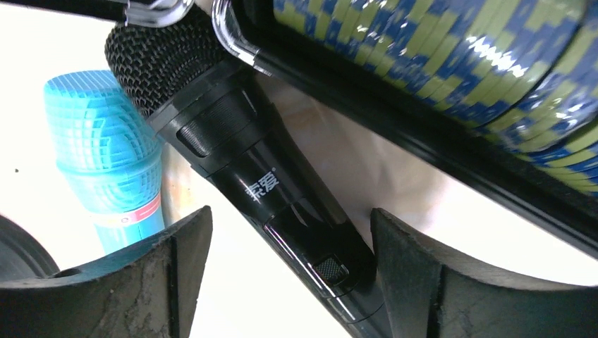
(1) how far is the black microphone located at 261,184 away from the gripper tips
Measure in centimetres. Digits only.
Solution: 4.2
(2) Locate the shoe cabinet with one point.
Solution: not in the image
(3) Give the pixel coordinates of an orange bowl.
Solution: no orange bowl visible
